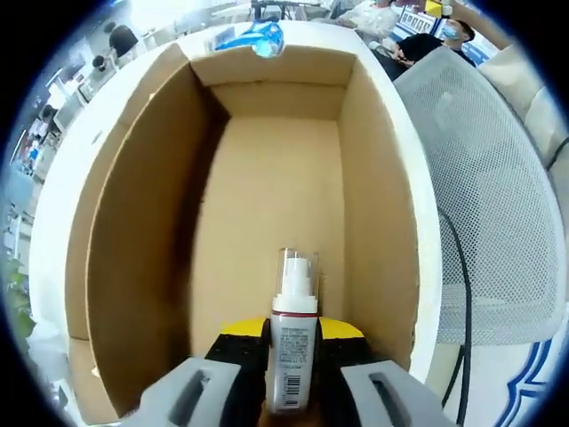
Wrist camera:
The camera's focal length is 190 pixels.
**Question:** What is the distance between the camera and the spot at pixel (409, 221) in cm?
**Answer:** 6.4 cm

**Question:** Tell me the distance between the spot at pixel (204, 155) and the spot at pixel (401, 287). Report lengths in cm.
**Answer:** 19.6 cm

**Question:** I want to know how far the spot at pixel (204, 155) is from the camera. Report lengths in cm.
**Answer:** 16.4 cm

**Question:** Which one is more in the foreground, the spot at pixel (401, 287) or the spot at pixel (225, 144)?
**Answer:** the spot at pixel (401, 287)

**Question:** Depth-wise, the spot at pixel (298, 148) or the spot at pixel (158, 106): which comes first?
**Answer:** the spot at pixel (158, 106)

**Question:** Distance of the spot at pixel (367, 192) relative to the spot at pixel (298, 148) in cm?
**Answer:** 9.5 cm

